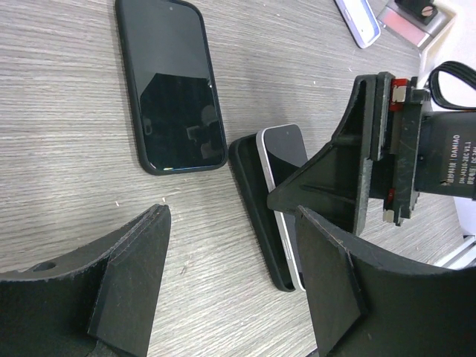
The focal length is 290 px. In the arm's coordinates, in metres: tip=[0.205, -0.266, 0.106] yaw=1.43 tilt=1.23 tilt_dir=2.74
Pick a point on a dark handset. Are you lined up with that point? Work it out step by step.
Dark handset: pixel (175, 89)
Spot straight below the gripper: (162, 229)
Error right in the picture ≈ -0.003 m
Error up in the picture ≈ 0.111 m
Picture right, in the arm's axes = (cos(yaw), sin(yaw)) = (cos(1.43), sin(1.43)) = (0.140, 0.990)
Picture up, in the arm's axes = (-sin(yaw), cos(yaw)) = (-0.990, 0.140)
Move = error right × picture right + error up × picture up = -0.003 × (0.140, 0.990) + 0.111 × (-0.990, 0.140) = (-0.110, 0.013) m
New position = tip + move = (0.205, -0.266) + (-0.110, 0.013) = (0.095, -0.253) m
Distance to move = √((-0.110)² + 0.013²) = 0.111 m
Lined up (within 0.02 m)? 0.111 ≥ 0.02, so no
